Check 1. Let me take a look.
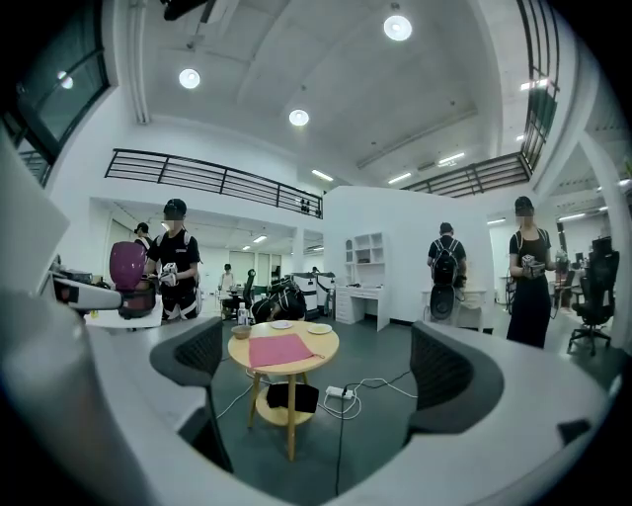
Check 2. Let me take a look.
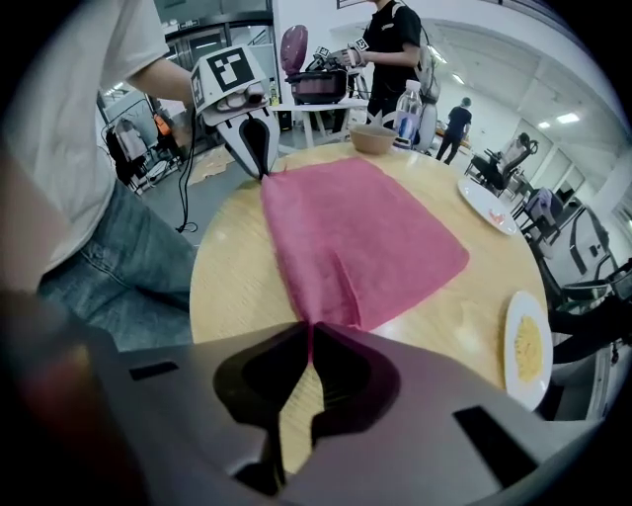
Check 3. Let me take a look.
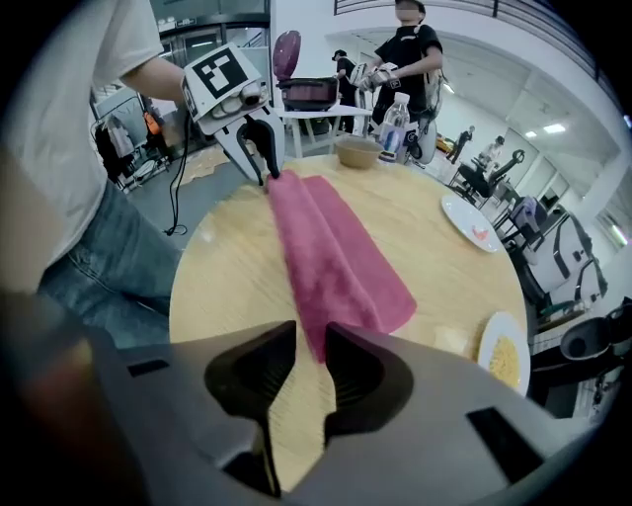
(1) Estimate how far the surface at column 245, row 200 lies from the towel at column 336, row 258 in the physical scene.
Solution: Approximately 0.6 feet
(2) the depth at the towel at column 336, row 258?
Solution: Approximately 0.5 feet
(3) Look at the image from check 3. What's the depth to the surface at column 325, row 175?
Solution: Approximately 0.9 feet
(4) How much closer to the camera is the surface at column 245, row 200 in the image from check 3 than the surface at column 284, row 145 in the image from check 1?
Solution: 12.8 feet
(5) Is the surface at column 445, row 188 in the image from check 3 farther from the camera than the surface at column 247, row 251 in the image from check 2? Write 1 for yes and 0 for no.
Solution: 1
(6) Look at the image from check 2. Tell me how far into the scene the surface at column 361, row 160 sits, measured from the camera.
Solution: Approximately 0.9 feet
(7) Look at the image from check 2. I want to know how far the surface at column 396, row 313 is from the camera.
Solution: Approximately 0.4 feet
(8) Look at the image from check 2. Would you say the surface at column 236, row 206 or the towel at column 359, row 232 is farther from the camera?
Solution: The surface at column 236, row 206
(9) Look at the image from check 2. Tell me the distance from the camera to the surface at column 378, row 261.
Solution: Approximately 0.5 feet
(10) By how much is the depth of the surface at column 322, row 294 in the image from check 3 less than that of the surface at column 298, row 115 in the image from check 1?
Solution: 9.6 feet
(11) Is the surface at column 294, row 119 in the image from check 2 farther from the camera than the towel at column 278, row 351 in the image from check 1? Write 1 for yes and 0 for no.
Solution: 1
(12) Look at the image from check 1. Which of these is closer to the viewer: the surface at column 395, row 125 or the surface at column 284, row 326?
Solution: The surface at column 284, row 326
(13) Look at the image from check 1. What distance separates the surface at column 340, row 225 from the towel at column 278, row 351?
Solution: Approximately 11.7 feet
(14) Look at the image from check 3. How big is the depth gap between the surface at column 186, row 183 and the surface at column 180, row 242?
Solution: Approximately 1.8 feet
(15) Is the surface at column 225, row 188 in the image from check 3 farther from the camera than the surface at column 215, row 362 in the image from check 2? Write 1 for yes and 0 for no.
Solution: 1
